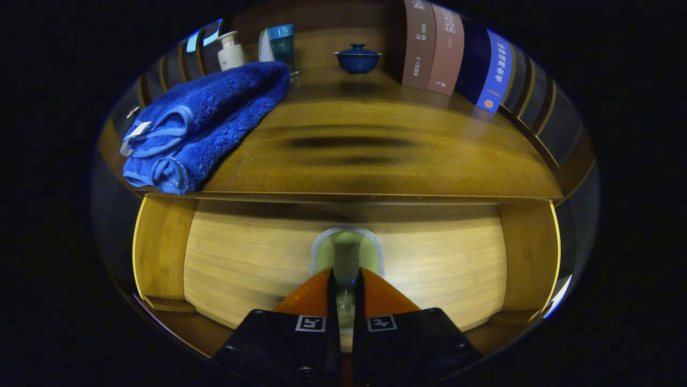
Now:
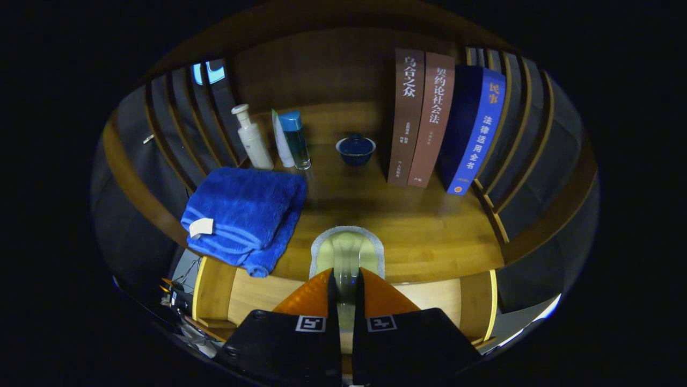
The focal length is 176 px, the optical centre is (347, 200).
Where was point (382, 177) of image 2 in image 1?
[393, 82]
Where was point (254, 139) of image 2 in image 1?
[234, 55]
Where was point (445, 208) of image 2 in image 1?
[482, 118]
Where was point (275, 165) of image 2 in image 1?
hidden
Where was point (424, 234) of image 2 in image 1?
[473, 134]
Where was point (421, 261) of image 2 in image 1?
[486, 166]
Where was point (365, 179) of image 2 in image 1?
[371, 82]
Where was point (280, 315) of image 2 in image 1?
on the gripper
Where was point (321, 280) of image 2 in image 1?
on the gripper
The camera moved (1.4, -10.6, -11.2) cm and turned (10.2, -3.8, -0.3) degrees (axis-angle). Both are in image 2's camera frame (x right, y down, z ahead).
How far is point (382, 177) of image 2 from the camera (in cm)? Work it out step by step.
Match in image 1: (393, 82)
Lens distortion: too large to triangulate
Estimated depth ≈ 32.8 cm
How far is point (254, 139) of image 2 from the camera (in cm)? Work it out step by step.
Match in image 1: (234, 55)
Lens distortion: too large to triangulate
Estimated depth ≈ 28.9 cm
